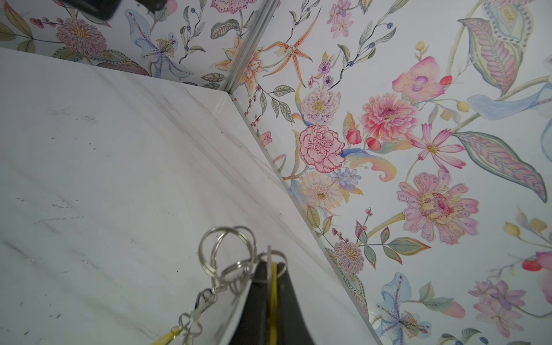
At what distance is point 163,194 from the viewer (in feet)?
1.300

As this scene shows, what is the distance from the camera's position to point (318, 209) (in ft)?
2.046

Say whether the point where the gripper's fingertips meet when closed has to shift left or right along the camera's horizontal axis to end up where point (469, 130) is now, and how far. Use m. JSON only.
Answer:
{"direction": "right", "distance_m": 0.405}

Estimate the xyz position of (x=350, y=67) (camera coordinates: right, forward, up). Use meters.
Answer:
(0.220, 0.521, 0.242)

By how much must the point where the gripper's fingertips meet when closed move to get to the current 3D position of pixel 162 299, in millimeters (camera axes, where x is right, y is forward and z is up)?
(-165, 206, -148)

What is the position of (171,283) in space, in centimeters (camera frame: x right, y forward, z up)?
(-16.0, 31.8, -18.6)

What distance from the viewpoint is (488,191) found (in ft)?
1.242

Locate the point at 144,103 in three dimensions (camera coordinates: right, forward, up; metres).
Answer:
(-0.327, 0.507, 0.148)

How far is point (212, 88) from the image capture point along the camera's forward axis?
0.807 m

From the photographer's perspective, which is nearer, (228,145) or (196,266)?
(196,266)

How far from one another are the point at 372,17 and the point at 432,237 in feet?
1.682

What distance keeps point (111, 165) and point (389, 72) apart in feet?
2.089

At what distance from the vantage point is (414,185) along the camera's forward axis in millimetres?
457

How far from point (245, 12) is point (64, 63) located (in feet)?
1.674

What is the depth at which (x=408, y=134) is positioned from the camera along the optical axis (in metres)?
0.453

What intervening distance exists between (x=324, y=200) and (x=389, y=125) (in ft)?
0.881

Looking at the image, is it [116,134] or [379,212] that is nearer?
[116,134]

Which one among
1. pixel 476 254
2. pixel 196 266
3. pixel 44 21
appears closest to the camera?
pixel 196 266

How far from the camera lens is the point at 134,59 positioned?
57.9 cm

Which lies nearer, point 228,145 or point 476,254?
point 476,254

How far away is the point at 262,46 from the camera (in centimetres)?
71.0

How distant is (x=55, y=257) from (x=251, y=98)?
26.10 inches

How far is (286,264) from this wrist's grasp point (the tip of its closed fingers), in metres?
0.416

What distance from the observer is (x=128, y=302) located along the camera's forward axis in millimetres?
276

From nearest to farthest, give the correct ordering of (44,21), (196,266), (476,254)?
(196,266) < (476,254) < (44,21)

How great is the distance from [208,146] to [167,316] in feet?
1.200

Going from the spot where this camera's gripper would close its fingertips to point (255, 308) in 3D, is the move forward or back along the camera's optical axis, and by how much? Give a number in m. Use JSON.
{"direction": "back", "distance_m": 0.029}
